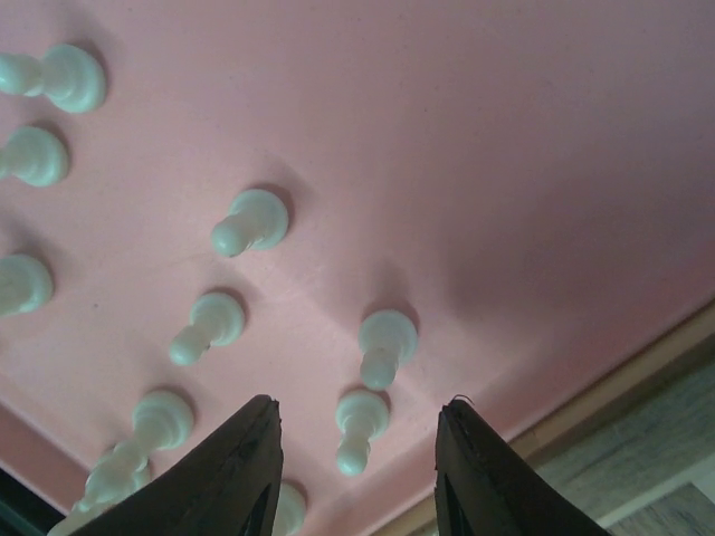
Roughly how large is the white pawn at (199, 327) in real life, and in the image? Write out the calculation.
Actual size ≈ 2.2 cm
Edge pixels: (170, 343), (241, 306)
Size in the image = √((241 - 170)² + (343 - 306)²) = 80 px
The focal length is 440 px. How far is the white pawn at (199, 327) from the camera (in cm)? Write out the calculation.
Depth = focal length · actual size / size in the image = 440 · 2.2 / 80 = 12.1 cm
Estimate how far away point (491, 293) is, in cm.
11.1
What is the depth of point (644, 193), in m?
0.097
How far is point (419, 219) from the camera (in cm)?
10.8
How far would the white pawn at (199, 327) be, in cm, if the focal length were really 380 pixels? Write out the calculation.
Depth = focal length · actual size / size in the image = 380 · 2.2 / 80 = 10.5 cm
